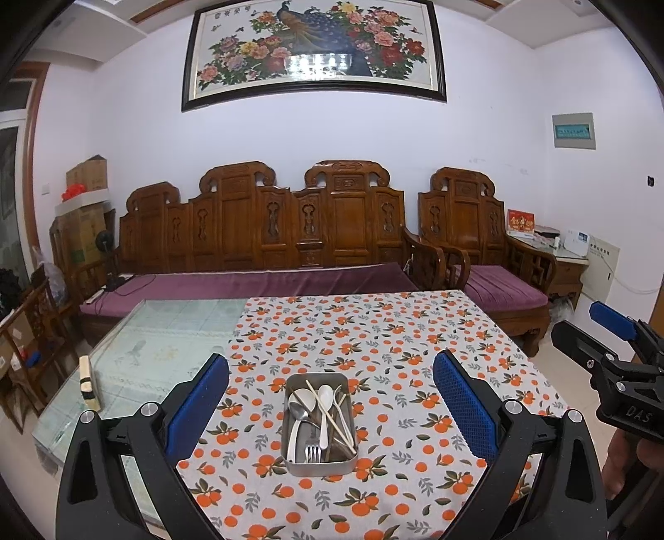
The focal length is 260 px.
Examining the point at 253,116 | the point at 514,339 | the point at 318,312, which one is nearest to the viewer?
the point at 318,312

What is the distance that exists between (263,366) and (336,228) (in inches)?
42.97

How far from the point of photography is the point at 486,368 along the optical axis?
0.540m

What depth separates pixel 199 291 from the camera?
1.241 metres

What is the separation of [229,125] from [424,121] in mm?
1275

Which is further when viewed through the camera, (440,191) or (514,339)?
(440,191)

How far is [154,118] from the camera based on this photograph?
4.074ft

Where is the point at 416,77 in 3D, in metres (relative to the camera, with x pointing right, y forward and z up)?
(0.563, 1.214, 1.364)

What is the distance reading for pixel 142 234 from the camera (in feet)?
4.842

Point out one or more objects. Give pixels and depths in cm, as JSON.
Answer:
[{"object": "orange-fruit-print tablecloth worktop", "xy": [394, 344], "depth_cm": 66.2}]

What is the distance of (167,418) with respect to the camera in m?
0.063

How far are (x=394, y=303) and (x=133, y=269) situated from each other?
72.63 inches

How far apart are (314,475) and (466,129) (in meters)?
1.970

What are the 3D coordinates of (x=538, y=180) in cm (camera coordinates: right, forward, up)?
(169.5, 144.4, 83.6)

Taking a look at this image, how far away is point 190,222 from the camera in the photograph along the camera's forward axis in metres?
1.487

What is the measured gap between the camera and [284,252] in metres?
1.529

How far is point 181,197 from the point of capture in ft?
4.887

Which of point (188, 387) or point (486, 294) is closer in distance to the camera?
point (188, 387)
